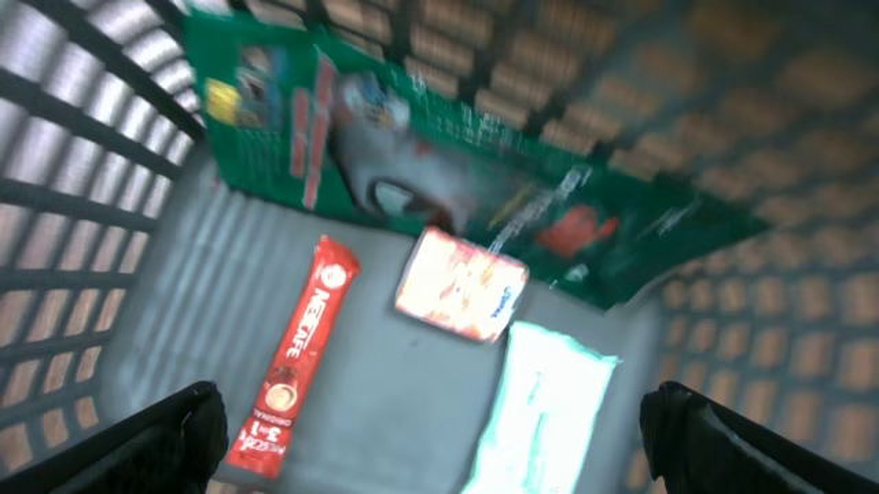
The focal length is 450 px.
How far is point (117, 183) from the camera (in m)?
0.221
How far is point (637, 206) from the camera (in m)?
0.231
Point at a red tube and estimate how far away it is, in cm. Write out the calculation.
Location: (257, 453)
Edge pixels: (277, 350), (316, 366)
Size in the image = sqrt((316 - 277)**2 + (366 - 350)**2) = 42 px
Actual size ~ 2.7 cm
Depth = focal length * actual size / size in the image = 450 * 2.7 / 42 = 28.9 cm
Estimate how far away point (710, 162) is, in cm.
19.1
